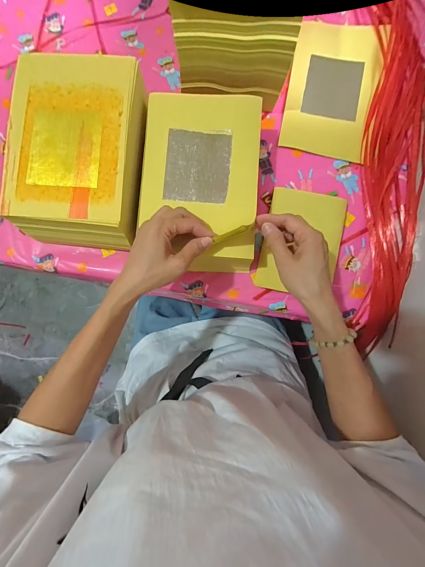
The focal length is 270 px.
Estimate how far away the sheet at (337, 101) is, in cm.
45.0
